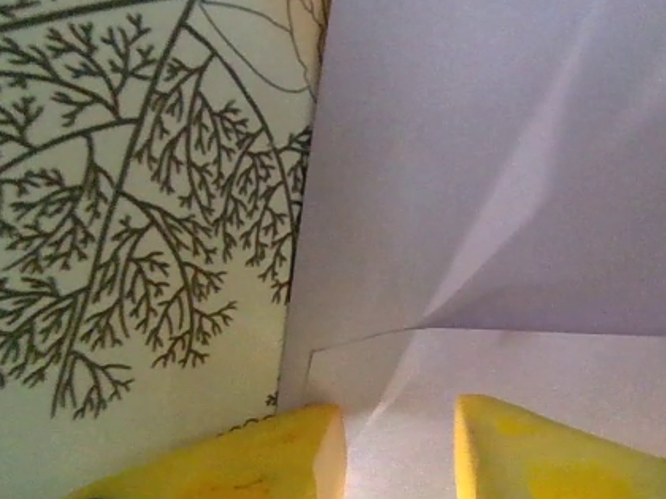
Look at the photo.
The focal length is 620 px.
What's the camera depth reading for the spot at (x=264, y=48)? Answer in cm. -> 7.0
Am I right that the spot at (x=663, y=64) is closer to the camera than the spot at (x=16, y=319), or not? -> no
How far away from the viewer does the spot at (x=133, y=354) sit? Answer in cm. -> 7.4
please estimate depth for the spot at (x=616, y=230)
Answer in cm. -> 11.9
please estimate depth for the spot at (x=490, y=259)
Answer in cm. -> 10.3
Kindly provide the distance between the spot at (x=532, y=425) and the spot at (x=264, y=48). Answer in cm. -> 5.8
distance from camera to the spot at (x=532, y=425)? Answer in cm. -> 8.0
